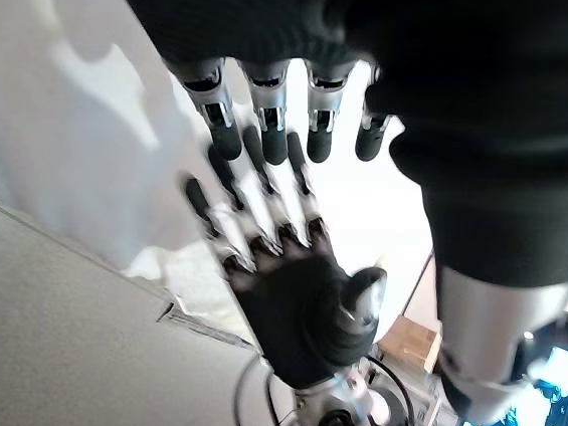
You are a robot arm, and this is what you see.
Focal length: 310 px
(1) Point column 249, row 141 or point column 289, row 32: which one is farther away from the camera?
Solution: Point column 249, row 141.
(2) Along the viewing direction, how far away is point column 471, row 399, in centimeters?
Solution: 12.5 centimetres.
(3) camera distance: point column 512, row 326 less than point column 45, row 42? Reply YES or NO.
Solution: YES.
